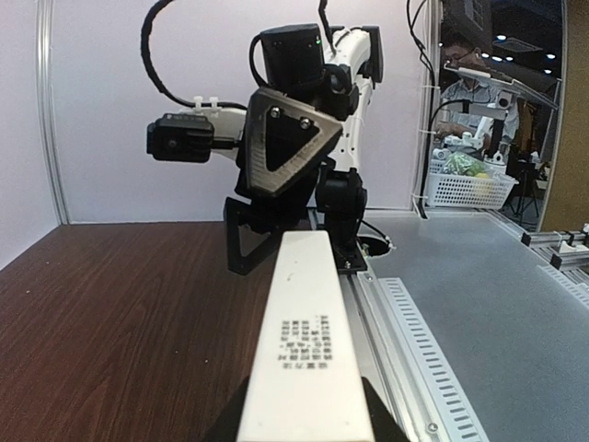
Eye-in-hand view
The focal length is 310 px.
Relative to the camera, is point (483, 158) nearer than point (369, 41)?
No
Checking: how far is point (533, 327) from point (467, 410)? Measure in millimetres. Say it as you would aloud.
Two hundred six millimetres
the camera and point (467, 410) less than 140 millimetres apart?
No
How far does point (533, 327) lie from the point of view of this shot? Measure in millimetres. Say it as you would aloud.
Three hundred fifty-nine millimetres
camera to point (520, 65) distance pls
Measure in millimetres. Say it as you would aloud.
Three thousand five hundred sixty millimetres
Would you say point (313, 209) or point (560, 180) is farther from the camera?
Point (560, 180)
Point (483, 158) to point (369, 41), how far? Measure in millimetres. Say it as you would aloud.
Nine hundred twenty-one millimetres
